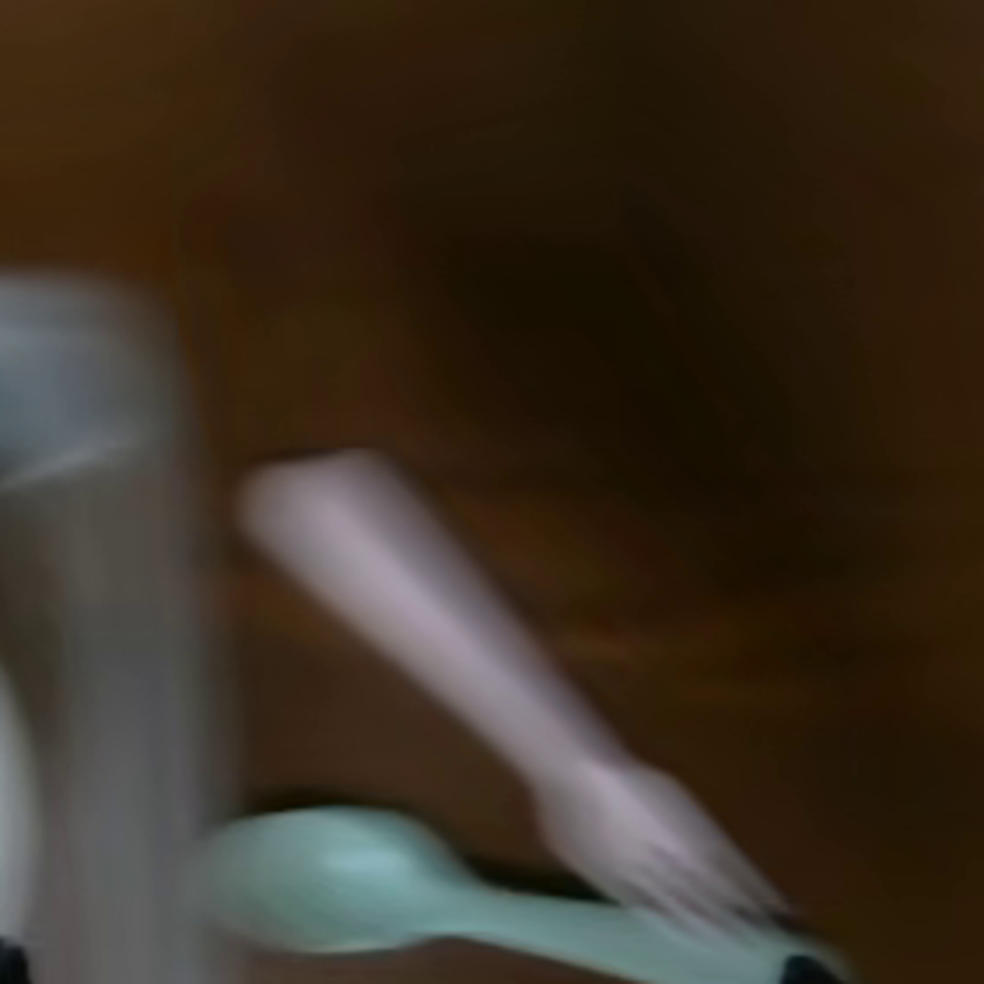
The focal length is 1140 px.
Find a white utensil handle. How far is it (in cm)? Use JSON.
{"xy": [337, 520], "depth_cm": 27.9}
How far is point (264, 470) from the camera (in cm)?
27.6
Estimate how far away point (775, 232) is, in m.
0.30
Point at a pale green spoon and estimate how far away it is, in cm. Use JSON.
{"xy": [337, 880], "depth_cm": 27.0}
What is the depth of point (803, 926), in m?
0.30
